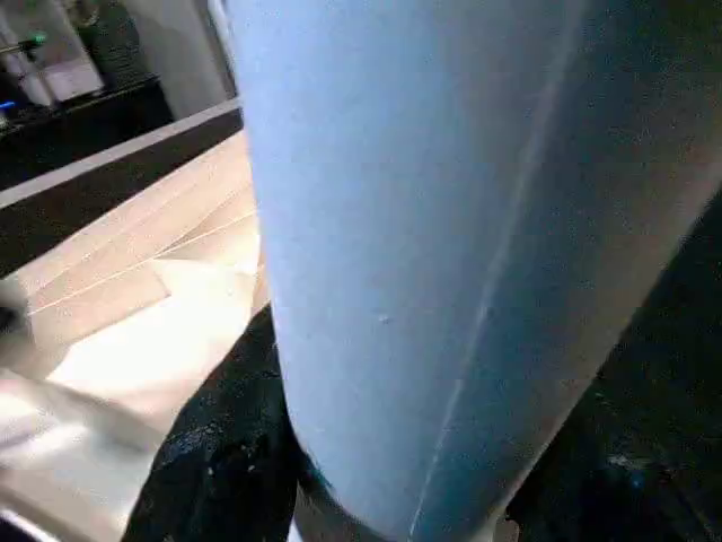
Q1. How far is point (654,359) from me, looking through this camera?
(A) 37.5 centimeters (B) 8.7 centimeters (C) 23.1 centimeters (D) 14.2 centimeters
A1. C

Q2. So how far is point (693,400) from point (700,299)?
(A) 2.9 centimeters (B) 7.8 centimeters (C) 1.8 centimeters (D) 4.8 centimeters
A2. B

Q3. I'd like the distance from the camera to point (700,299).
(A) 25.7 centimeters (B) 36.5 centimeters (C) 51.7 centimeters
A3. A

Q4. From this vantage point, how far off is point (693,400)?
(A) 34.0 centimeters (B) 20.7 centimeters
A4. B

